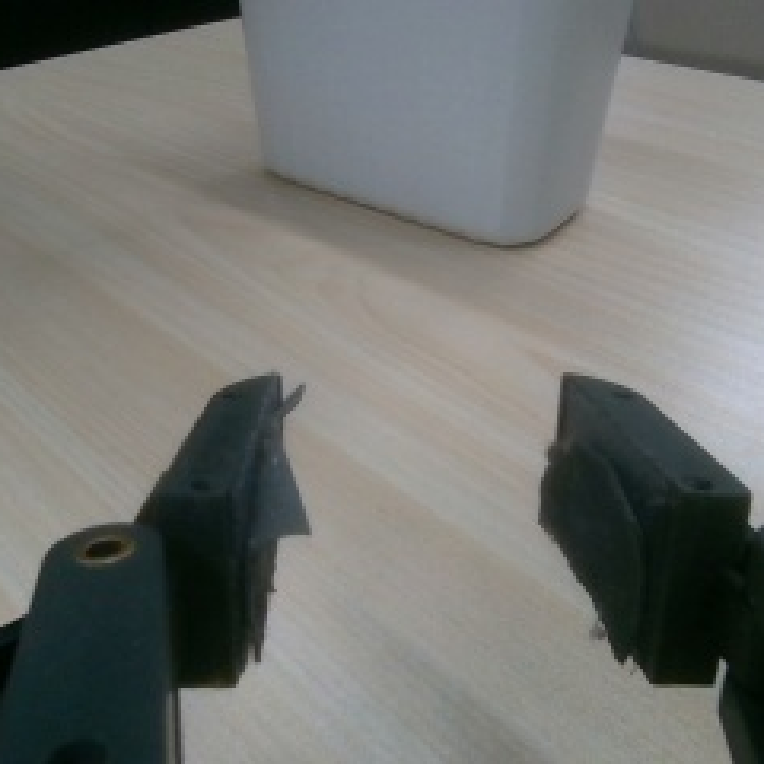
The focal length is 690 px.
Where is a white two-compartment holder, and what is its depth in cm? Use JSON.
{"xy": [431, 100], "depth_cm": 24.2}
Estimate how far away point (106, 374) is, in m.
0.21
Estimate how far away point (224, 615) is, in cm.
7.4
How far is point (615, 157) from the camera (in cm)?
33.3
